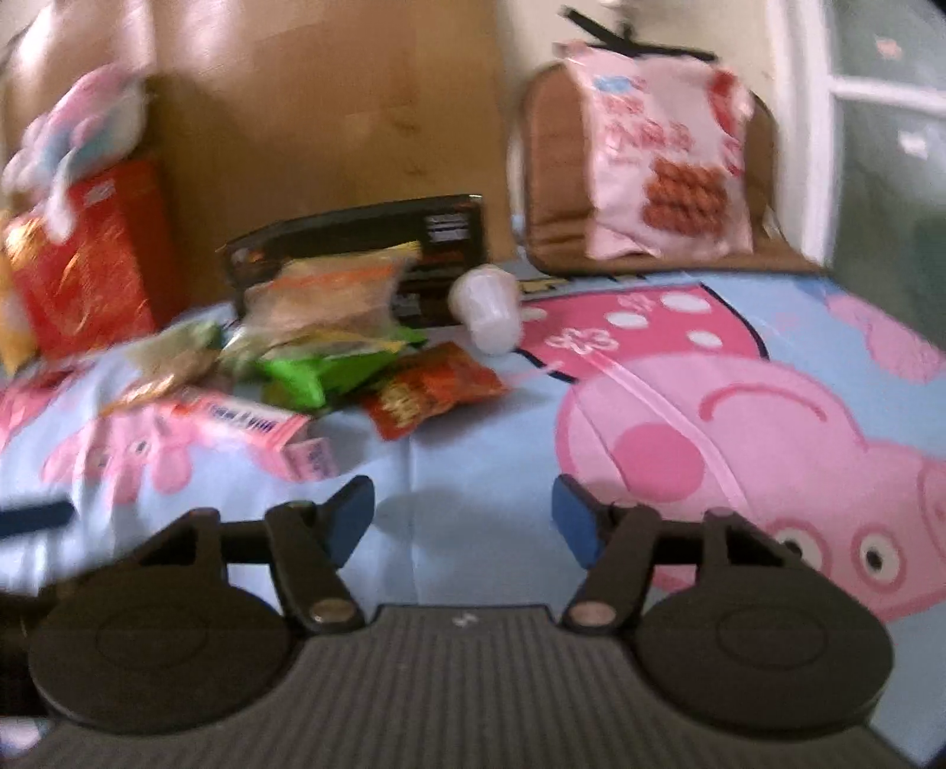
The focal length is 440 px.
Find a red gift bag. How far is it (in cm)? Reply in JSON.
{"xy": [100, 289], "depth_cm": 35.0}
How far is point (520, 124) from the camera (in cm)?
42.8
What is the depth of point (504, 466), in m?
0.177
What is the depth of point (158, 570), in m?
0.055
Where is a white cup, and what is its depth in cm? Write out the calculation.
Pixel: (484, 294)
Opposite edges: (467, 272), (518, 344)
Apparent size = √((518 − 467)² + (344 − 272)²) = 88 px
True size ≈ 5.4 cm
Distance = focal length × true size ÷ apparent size = 440 × 5.4 ÷ 88 = 27.0 cm
